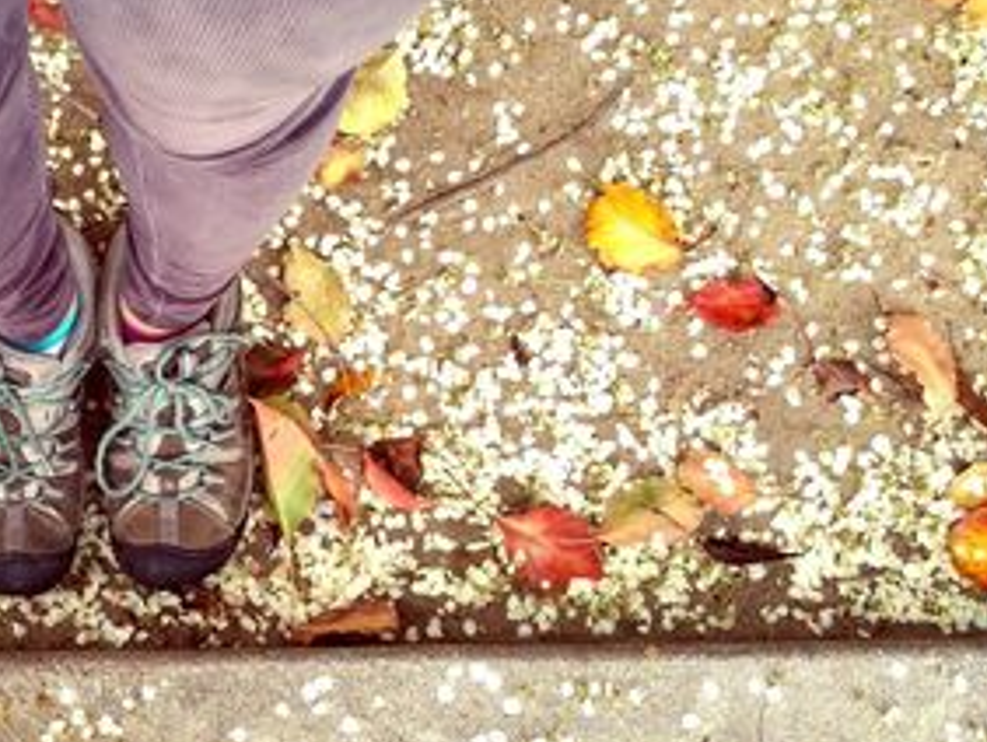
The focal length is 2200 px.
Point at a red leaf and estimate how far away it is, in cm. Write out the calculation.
Location: (551, 547)
Endpoints: (498, 526), (603, 568)
Size in the image = √((603 - 498)² + (568 - 526)²) = 113 px
Physical size ≈ 8.1 cm
Distance from the camera = focal length · physical size / size in the image = 2200 · 8.1 / 113 = 157.7 cm
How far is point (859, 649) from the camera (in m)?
1.525
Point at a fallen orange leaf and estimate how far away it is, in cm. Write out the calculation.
Location: (288, 467)
Endpoints: (271, 400), (295, 533)
Size in the image = √((295 - 271)² + (533 - 400)²) = 135 px
Physical size ≈ 9.7 cm
Distance from the camera = focal length · physical size / size in the image = 2200 · 9.7 / 135 = 158.1 cm
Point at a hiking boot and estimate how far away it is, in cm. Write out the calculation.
Location: (15, 449)
Endpoints: (1, 589), (64, 225)
Size in the image = √((64 - 1)² + (589 - 225)²) = 369 px
Physical size ≈ 25.6 cm
Distance from the camera = focal length · physical size / size in the image = 2200 · 25.6 / 369 = 152.6 cm
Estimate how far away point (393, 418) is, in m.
1.611
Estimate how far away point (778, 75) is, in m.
1.660
